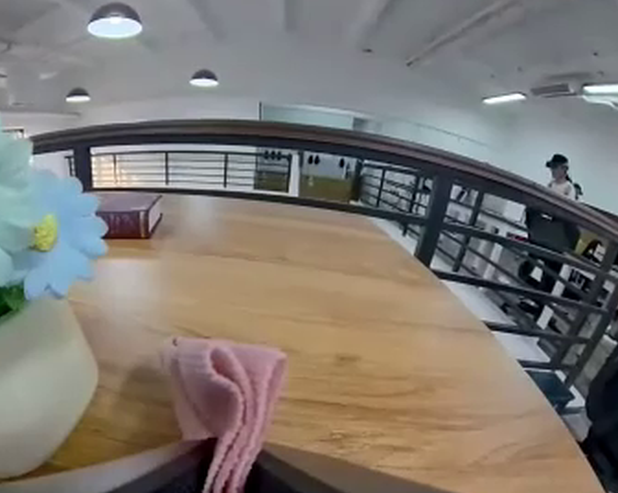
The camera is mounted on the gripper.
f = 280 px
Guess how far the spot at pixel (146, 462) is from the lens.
~6.0cm.

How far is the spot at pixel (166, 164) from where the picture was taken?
~547.8cm.

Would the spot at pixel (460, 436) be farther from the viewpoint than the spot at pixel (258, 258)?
No.

